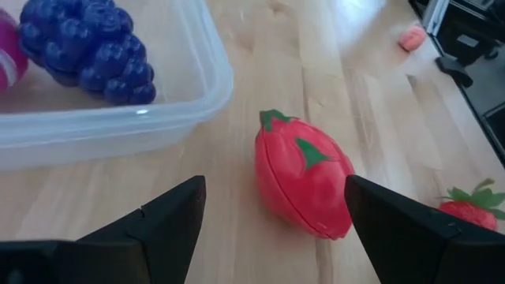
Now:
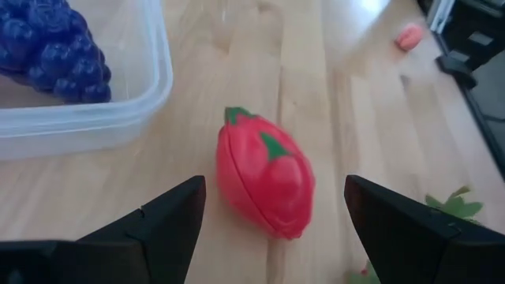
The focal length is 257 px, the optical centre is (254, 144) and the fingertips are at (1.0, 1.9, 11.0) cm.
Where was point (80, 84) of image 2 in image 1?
[130, 84]
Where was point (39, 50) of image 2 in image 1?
[94, 50]
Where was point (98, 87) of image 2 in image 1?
[146, 88]
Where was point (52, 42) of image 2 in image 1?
[106, 42]
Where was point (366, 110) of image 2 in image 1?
[382, 108]
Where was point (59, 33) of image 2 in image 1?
[113, 32]
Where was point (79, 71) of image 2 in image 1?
[129, 71]
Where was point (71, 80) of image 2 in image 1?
[121, 80]
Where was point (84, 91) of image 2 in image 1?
[132, 92]
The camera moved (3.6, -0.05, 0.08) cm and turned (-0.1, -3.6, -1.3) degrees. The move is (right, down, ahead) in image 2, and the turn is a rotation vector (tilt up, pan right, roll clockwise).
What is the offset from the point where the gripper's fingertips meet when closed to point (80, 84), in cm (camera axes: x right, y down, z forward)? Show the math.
Match in image 1: (130, 84)
Lens distortion: small
Without the rotation = (130, 84) rotated by (0.1, 3.6, 1.3) degrees = (151, 83)
Disparity in x = 151 - 80 = 71 px
Pixels from centre = 151 - 254 = -103 px
Depth = (focal length * move right - pixels from centre * move ahead) / disparity = (257 * 3.6 - (-103) * 0.08) / 71 = (925.2 - (-8.24)) / 71 = 933.44 / 71 = 13.1 cm
Right of the camera = (x - centre x) * depth / focal length = (80 - 254) * 13.1 / 257 = -8.9 cm
Down from the camera = (y - centre y) * depth / focal length = (84 - 144) * 13.1 / 257 = -3.1 cm
Offset = (right, down, depth) - fingertips = (-8.9, -3.1, 13.1) - (1.0, 1.9, 11.0) = (-9.9, -5.0, 2.1) cm
Between the fingers? no
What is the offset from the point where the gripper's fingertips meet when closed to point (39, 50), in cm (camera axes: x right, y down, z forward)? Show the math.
Match in image 1: (94, 50)
Lens distortion: small
Without the rotation = (94, 50) rotated by (0.1, 3.6, 1.3) degrees = (118, 50)
Disparity in x = 118 - 39 = 79 px
Pixels from centre = 118 - 254 = -136 px
Depth = (focal length * move right - pixels from centre * move ahead) / disparity = (257 * 3.6 - (-136) * 0.08) / 79 = (925.2 - (-10.88)) / 79 = 936.08 / 79 = 11.8 cm
Right of the camera ≈ -10.0 cm
Down from the camera ≈ -4.4 cm
Offset = (right, down, depth) - fingertips = (-10.0, -4.4, 11.8) - (1.0, 1.9, 11.0) = (-11.0, -6.3, 0.8) cm
Between the fingers? no
